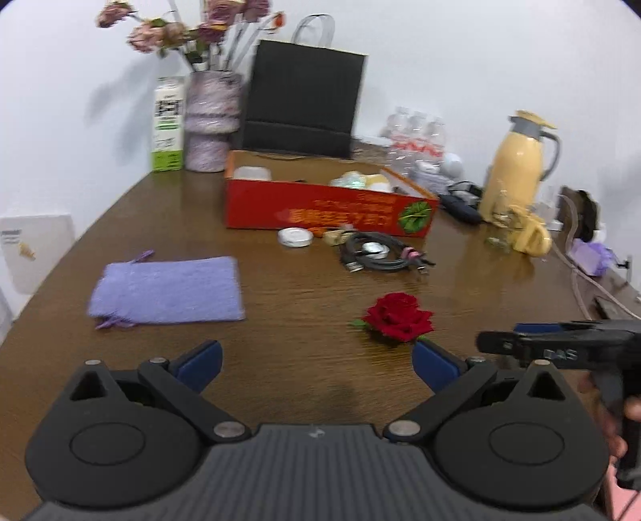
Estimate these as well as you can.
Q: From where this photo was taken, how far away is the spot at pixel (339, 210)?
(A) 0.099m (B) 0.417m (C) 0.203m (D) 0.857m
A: B
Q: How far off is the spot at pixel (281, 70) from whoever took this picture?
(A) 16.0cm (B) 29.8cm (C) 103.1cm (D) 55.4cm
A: D
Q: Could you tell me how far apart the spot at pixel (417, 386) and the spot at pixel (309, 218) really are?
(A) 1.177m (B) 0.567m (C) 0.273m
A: C
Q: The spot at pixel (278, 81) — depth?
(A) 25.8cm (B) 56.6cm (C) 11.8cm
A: B
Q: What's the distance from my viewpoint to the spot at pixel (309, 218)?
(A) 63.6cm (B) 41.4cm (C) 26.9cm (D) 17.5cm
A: B
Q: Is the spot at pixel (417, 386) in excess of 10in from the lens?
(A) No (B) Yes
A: A
